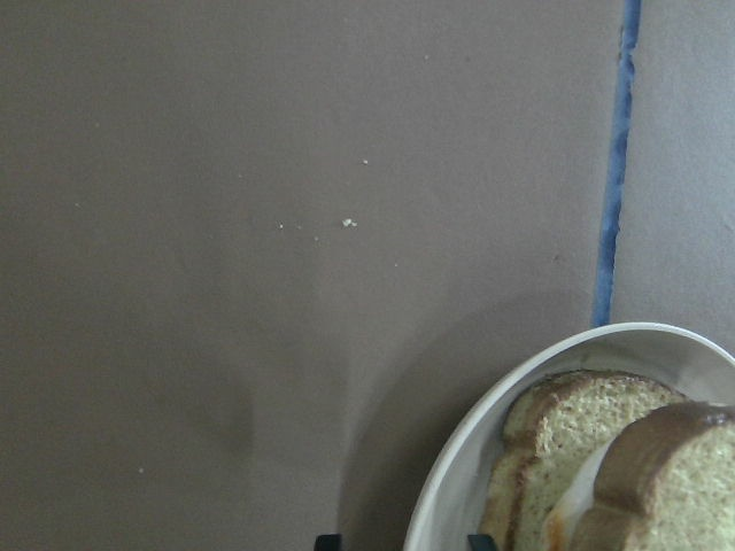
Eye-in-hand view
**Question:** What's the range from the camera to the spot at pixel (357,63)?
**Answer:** 20.1 centimetres from the camera.

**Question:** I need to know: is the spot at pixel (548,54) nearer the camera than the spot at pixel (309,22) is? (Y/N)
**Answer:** N.

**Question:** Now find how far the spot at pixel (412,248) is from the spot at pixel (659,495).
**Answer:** Roughly 11.5 centimetres in a straight line.

